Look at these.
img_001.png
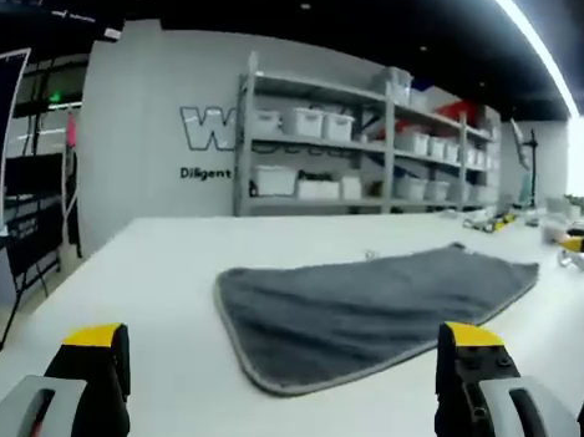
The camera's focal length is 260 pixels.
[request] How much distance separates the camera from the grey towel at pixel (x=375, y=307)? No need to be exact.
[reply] About 1 foot.
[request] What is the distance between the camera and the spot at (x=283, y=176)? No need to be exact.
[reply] About 8 feet.
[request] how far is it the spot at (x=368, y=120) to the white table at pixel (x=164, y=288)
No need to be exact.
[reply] About 11 feet.
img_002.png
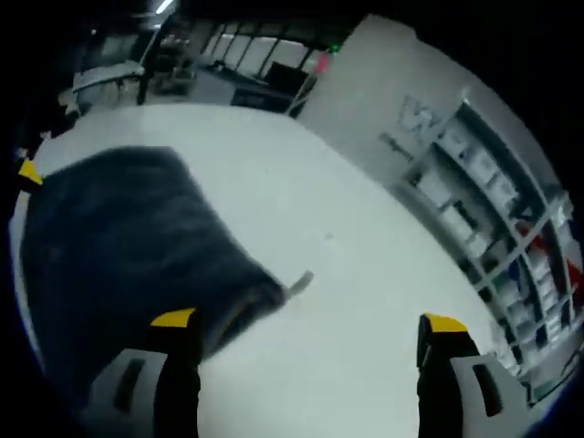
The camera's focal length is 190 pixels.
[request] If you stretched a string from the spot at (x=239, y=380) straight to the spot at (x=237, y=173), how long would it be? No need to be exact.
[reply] About 1 foot.
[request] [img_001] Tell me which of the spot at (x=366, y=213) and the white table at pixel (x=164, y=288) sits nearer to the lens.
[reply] The white table at pixel (x=164, y=288).
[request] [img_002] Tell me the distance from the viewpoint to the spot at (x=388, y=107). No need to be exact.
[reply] About 6 feet.
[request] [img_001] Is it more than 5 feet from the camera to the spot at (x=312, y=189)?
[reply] Yep.
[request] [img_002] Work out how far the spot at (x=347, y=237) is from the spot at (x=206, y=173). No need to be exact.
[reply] About 1 foot.
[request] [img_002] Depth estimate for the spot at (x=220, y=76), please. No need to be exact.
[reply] About 5 feet.
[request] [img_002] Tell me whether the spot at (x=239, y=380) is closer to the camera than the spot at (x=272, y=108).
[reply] Yep.
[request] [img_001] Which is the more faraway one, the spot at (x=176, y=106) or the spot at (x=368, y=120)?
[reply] The spot at (x=368, y=120).
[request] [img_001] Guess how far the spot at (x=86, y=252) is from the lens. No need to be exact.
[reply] About 7 feet.
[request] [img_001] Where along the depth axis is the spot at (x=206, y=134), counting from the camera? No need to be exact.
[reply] About 8 feet.
